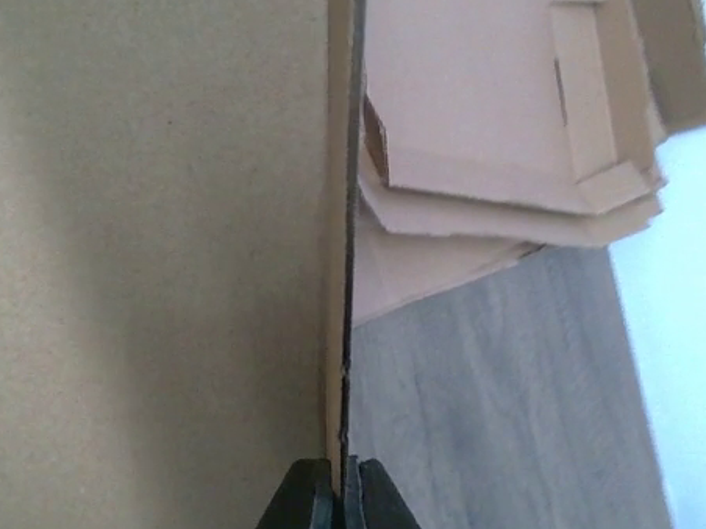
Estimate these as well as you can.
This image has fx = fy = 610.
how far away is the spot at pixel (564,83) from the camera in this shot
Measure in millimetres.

Approx. 433 millimetres

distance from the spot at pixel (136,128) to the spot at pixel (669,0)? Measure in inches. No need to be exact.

Approx. 16 inches

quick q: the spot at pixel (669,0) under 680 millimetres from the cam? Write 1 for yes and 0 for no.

1

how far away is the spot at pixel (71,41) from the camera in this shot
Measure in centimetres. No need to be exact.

Approx. 22 centimetres

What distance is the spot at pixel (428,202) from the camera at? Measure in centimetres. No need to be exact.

Approx. 30 centimetres

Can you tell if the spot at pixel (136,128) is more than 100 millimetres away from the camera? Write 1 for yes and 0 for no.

1

